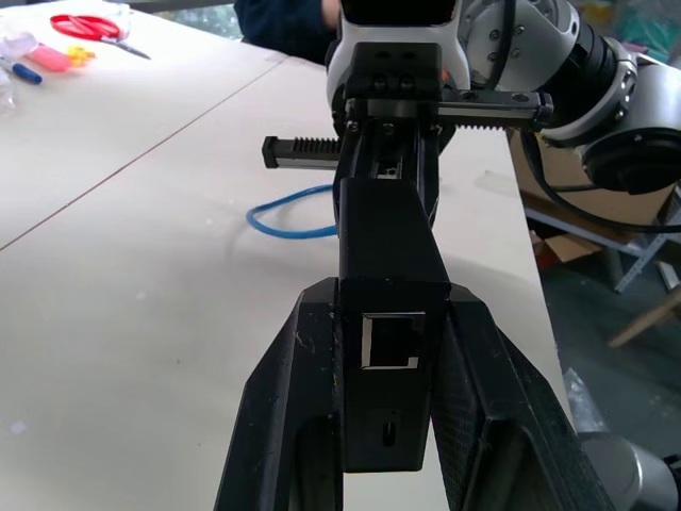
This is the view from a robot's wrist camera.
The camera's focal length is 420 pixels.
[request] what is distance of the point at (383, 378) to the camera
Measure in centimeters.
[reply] It's roughly 8.2 cm from the lens.
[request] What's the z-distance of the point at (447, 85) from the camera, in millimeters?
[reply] 171 mm from the camera.
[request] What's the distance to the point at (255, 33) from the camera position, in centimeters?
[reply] Approximately 77.3 cm.
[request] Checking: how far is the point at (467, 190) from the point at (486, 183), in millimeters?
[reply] Straight line: 39 mm.
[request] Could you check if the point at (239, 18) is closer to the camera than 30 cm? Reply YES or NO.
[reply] NO.
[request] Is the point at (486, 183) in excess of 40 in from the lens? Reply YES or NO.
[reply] NO.
